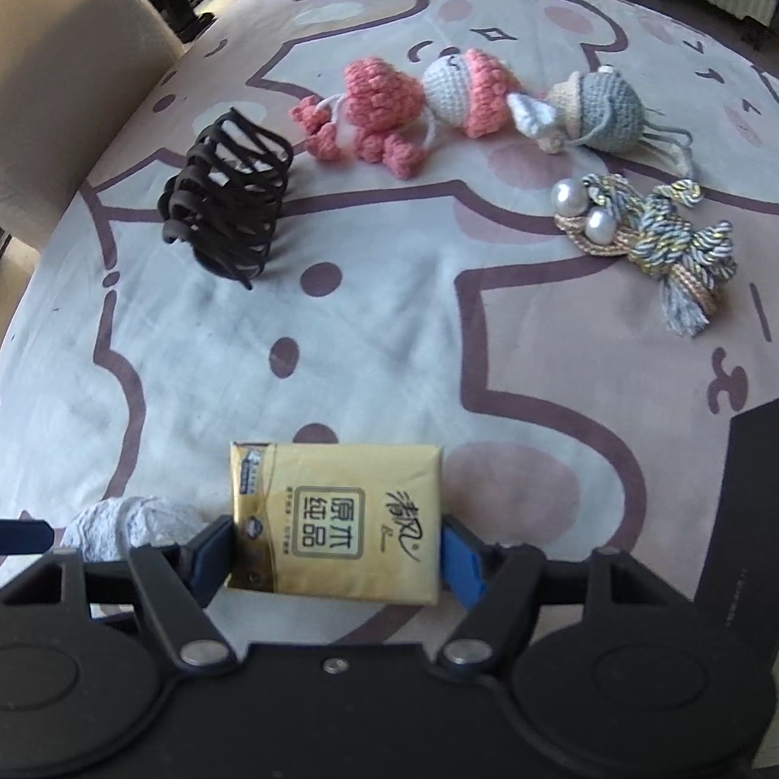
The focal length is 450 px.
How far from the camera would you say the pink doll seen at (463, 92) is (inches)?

Approx. 7.2 inches.

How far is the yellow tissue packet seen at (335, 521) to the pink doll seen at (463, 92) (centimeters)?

Approx. 21.5 centimeters.

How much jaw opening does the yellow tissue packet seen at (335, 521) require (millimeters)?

Approx. 60 millimeters.

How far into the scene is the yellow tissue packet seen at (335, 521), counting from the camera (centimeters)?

Approx. 12.5 centimeters.

